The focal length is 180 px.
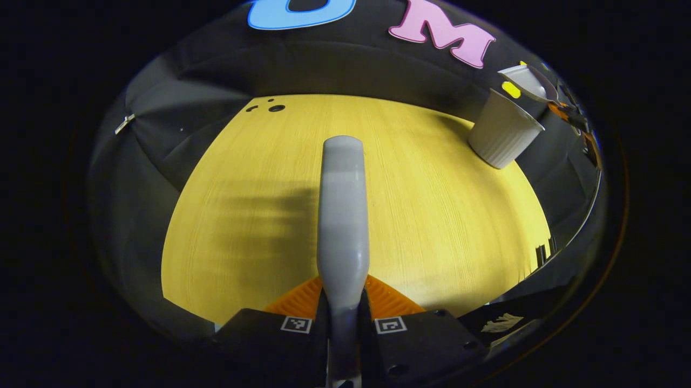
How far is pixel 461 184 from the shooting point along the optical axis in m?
0.327

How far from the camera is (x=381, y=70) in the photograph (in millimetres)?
414

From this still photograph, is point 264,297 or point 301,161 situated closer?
point 264,297

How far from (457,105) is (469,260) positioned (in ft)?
2.193

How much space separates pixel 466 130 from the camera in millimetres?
500

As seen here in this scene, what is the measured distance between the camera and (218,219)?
236 millimetres

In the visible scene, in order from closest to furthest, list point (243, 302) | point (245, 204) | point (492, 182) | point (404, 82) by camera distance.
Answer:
point (243, 302) → point (245, 204) → point (492, 182) → point (404, 82)

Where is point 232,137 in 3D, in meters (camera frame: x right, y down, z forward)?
(-0.299, -0.182, 0.363)

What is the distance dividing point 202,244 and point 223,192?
0.117m

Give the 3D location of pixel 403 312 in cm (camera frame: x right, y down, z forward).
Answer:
(3.5, 7.8, 7.7)

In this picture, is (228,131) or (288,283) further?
(228,131)

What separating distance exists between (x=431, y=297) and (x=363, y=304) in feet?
0.584

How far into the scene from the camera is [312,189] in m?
0.286

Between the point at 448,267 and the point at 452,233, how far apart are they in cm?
6.9

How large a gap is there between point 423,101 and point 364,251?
2.268 ft

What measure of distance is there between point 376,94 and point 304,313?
693 mm

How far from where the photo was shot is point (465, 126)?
528mm

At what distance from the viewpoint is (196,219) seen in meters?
0.228

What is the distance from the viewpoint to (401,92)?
1.639 ft

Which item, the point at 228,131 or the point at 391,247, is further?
the point at 228,131

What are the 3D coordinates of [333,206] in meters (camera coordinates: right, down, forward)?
(-0.007, 0.007, 0.114)

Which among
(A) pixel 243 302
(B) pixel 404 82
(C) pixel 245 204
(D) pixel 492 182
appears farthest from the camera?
(B) pixel 404 82

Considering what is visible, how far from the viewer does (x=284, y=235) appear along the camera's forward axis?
0.775ft
